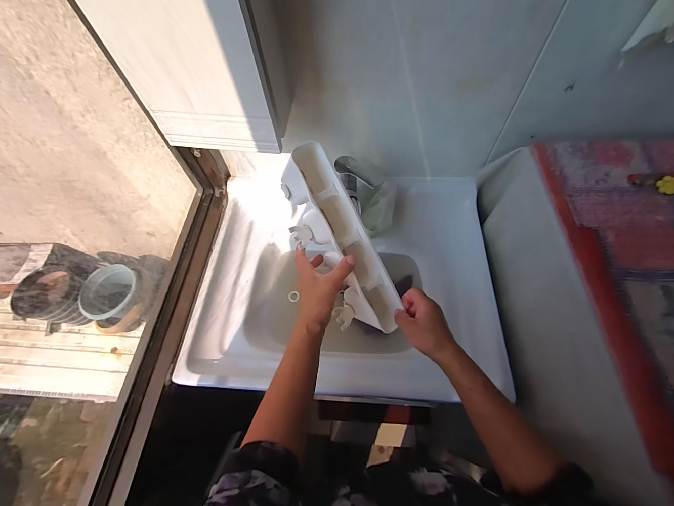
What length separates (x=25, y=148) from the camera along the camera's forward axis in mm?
729

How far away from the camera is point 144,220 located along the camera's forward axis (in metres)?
1.00

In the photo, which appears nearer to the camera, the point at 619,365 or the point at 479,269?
the point at 619,365

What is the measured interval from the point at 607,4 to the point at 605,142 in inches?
8.35

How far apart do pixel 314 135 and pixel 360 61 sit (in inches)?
6.48

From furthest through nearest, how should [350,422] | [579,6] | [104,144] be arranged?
[350,422] > [104,144] > [579,6]

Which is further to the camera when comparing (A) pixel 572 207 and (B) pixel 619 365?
(A) pixel 572 207

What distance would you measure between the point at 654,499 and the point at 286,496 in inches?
14.54

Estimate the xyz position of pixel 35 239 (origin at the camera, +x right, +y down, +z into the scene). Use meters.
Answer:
(-1.189, -0.053, 1.160)

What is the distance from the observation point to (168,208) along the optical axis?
935 mm

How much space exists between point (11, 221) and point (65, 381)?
64.9cm

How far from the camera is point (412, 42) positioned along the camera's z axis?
1.515 feet

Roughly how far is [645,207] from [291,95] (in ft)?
2.02

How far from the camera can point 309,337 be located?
0.39m

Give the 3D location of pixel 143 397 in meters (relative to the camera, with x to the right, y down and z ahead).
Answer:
(-0.337, 0.252, 0.513)

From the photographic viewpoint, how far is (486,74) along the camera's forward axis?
19.71 inches

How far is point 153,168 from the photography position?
0.76m

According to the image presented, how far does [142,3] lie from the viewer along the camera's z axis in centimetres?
32.9

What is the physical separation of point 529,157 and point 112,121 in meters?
0.86

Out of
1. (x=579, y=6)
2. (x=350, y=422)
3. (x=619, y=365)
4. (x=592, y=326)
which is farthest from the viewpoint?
(x=350, y=422)

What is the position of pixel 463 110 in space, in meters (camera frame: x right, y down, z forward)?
(0.241, -0.271, 0.559)

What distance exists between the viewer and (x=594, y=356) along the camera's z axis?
0.38 metres

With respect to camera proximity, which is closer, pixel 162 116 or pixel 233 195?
pixel 162 116
